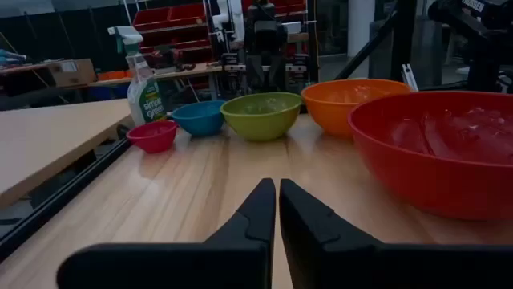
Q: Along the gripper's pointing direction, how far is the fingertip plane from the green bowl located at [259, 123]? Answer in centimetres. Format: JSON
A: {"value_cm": 44.1}
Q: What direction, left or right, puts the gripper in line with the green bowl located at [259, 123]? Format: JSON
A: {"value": "left"}
